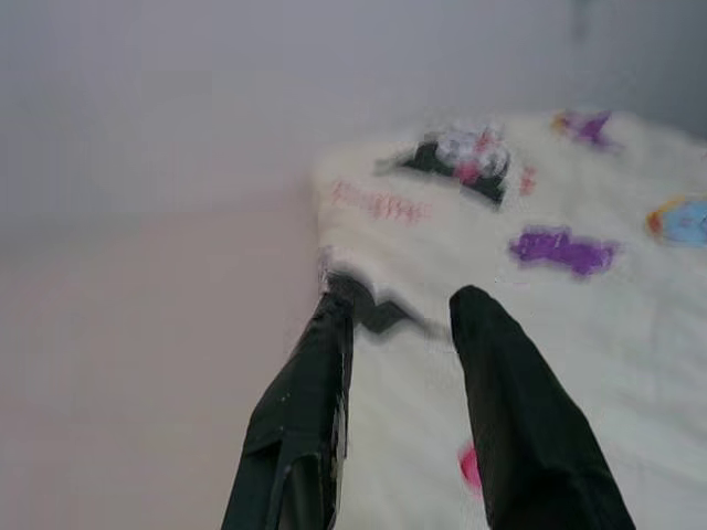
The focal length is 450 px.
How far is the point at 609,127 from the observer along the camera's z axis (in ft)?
2.523

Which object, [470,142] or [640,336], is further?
[470,142]

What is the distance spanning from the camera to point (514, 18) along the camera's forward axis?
2.636 feet

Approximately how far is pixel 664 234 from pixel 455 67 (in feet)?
1.586

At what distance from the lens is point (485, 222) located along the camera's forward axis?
0.572 metres

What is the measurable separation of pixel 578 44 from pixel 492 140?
29.1 cm

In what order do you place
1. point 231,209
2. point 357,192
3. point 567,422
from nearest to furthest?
point 567,422, point 357,192, point 231,209

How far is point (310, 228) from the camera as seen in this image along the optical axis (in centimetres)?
72.4

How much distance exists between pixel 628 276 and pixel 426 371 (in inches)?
9.31

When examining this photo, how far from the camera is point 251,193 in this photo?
0.850 meters

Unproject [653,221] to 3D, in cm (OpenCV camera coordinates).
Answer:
(34.6, -5.2, 52.7)

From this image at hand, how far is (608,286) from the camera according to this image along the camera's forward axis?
0.423m

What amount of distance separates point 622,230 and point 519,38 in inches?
18.86

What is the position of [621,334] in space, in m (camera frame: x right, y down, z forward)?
(0.214, 0.055, 0.366)

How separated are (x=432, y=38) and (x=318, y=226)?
1.411ft

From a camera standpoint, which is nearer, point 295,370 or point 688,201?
point 295,370

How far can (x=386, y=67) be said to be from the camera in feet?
2.626

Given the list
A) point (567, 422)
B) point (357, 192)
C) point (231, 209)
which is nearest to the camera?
point (567, 422)

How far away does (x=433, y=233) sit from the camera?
552mm

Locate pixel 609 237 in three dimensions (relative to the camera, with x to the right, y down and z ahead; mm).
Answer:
(281, -31, 502)

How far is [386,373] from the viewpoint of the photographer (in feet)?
1.140

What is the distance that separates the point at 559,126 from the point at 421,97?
24.6cm

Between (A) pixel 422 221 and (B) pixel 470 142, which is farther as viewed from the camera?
(B) pixel 470 142
